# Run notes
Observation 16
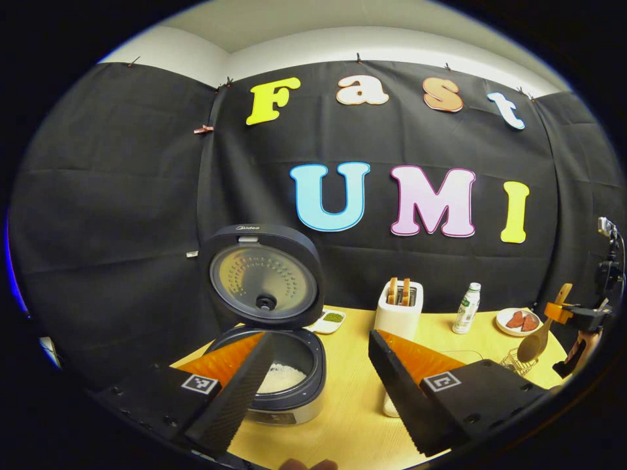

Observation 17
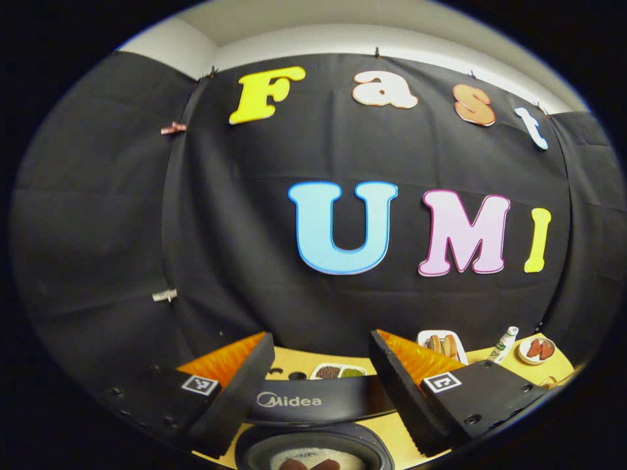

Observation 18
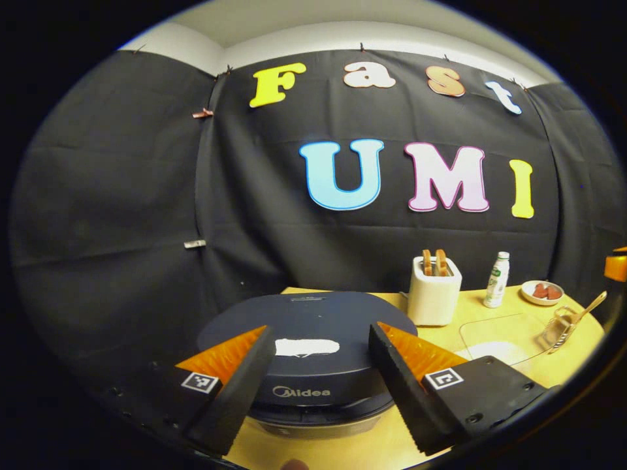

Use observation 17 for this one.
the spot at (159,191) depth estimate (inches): 24.2
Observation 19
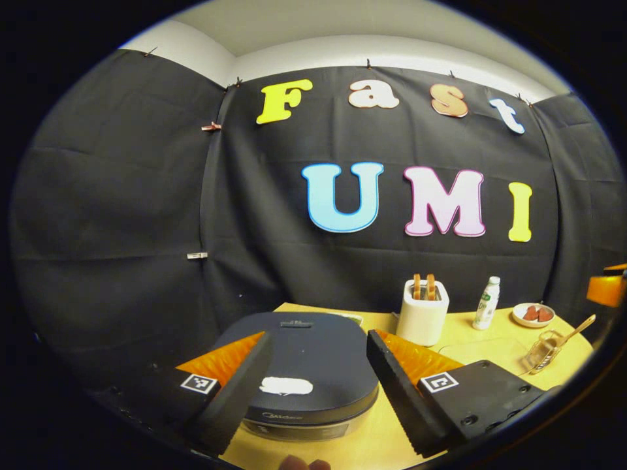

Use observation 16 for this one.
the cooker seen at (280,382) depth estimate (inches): 12.9
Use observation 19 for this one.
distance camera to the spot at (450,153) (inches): 26.0
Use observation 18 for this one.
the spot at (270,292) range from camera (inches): 35.5
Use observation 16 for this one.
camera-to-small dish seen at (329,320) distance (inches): 28.0
